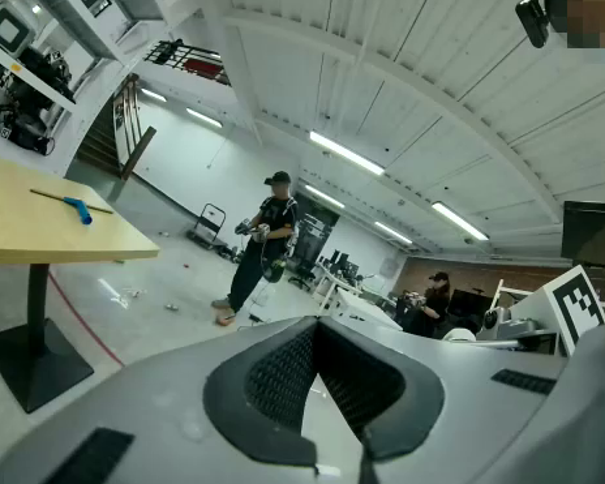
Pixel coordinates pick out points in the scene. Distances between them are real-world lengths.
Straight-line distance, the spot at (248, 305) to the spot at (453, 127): 323.5 centimeters.
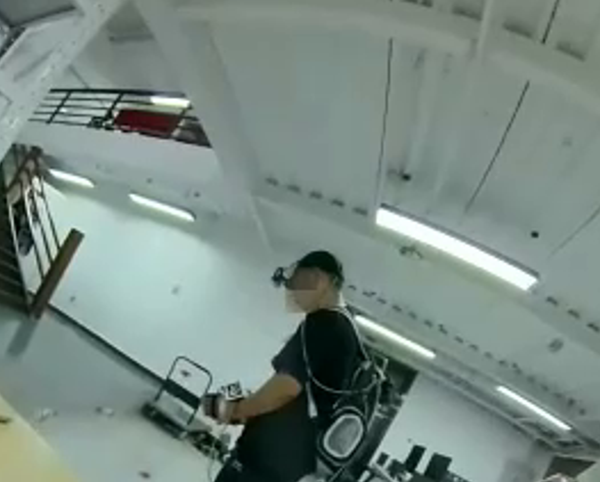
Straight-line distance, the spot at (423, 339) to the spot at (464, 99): 338.1 centimeters.
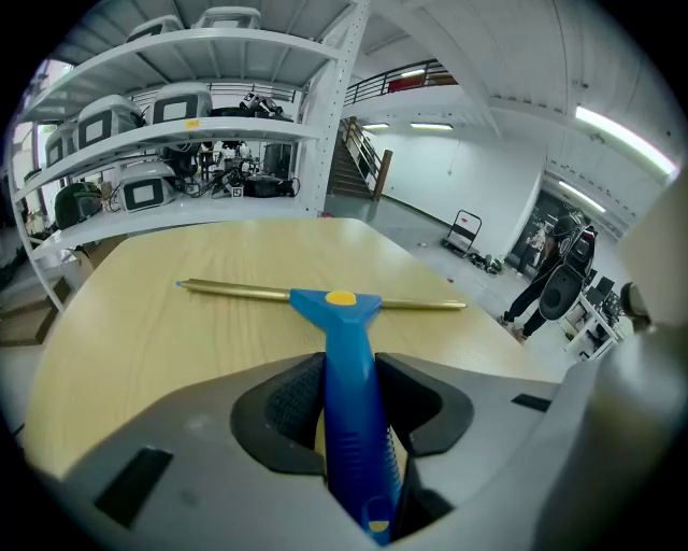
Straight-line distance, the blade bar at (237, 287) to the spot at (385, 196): 554.2 centimeters.
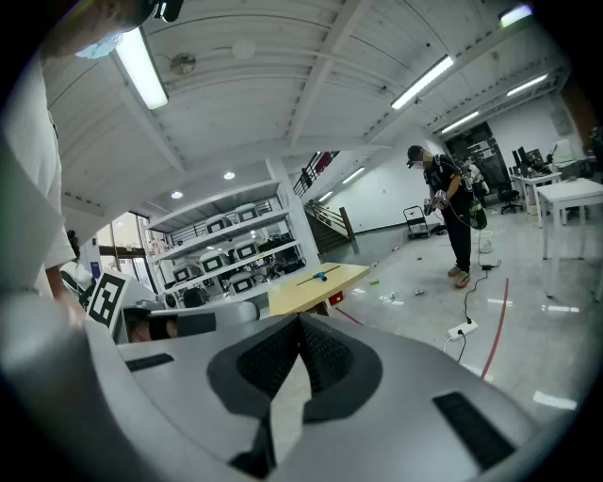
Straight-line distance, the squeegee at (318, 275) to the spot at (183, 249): 161.6 centimeters.
